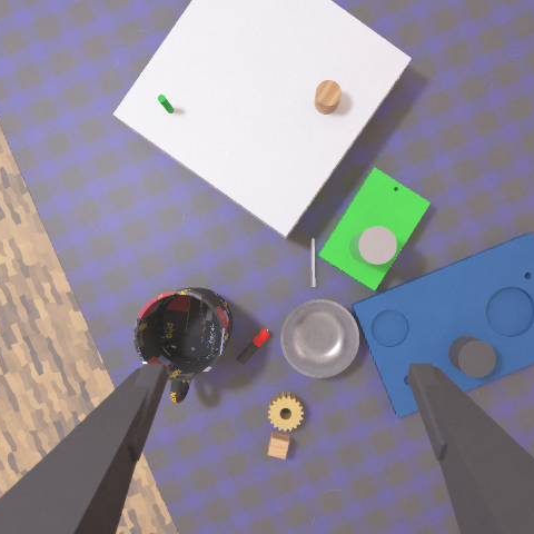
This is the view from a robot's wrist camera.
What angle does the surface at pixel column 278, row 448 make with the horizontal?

0°.

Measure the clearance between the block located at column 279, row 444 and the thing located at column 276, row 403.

0.9 centimetres.

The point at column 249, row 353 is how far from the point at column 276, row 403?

5.9 centimetres.

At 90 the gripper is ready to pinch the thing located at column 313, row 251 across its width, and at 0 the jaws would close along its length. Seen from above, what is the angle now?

89°.

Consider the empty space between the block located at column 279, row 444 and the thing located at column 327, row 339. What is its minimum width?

7.4 centimetres.

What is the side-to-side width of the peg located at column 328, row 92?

2.3 centimetres.

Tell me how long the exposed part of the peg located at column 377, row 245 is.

5.4 centimetres.

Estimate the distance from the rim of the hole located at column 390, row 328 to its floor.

0.6 centimetres.

